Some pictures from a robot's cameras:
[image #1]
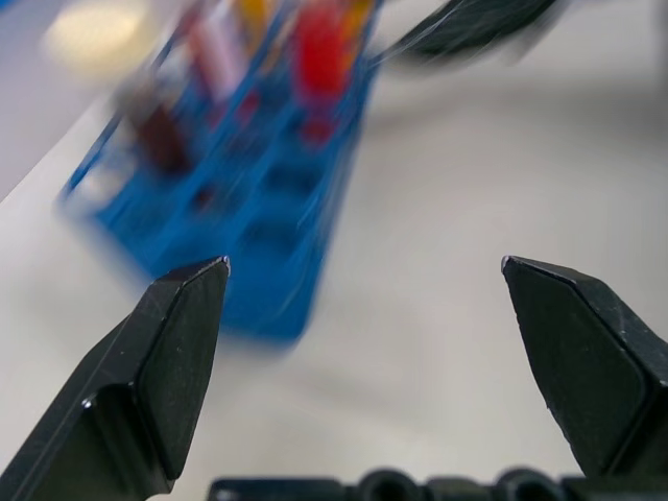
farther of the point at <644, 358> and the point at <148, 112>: the point at <148, 112>
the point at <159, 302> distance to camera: 0.072 m
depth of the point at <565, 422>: 0.080 m
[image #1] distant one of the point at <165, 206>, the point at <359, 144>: the point at <359, 144>
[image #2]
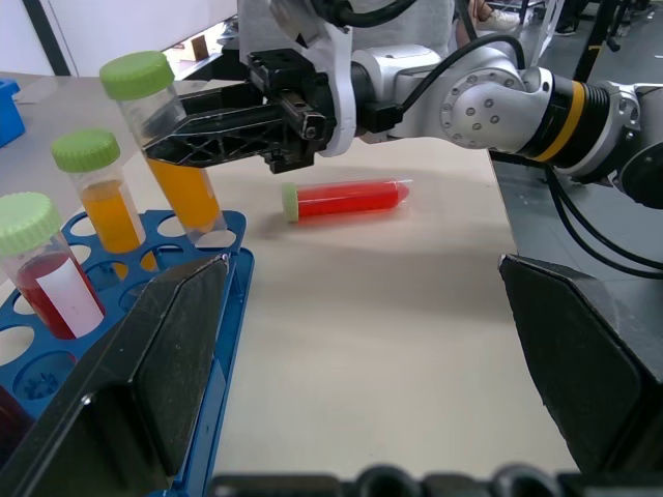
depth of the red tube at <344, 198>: 0.346 m
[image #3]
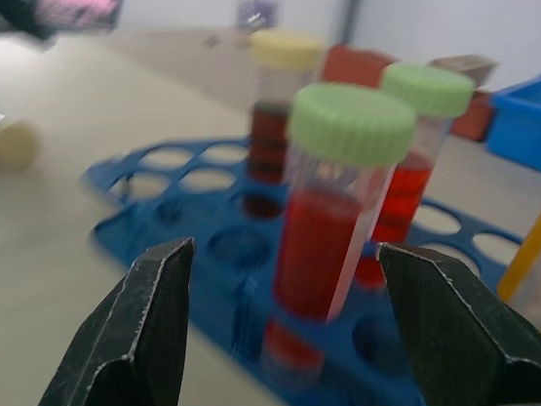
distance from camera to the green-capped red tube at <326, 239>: 0.116 m
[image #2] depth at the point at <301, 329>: 0.271 m
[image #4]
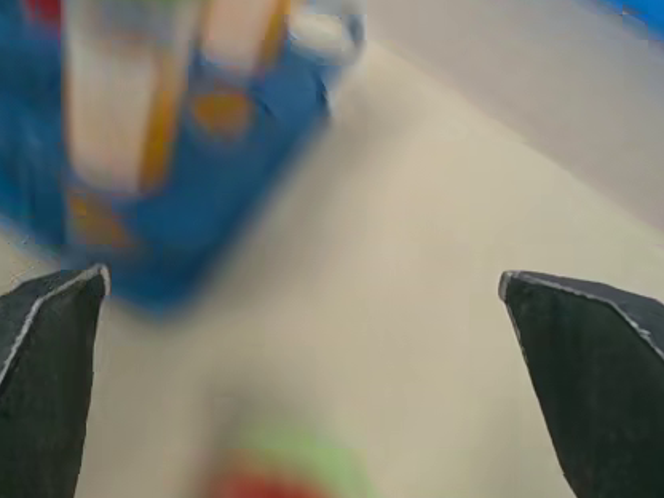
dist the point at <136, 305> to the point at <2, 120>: 0.065 m
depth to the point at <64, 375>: 0.077 m
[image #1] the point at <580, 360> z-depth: 0.074 m
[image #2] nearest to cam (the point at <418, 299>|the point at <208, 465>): the point at <208, 465>
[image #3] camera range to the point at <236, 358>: 0.158 m
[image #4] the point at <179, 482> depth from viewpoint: 0.162 m
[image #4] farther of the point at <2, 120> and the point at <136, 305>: the point at <136, 305>
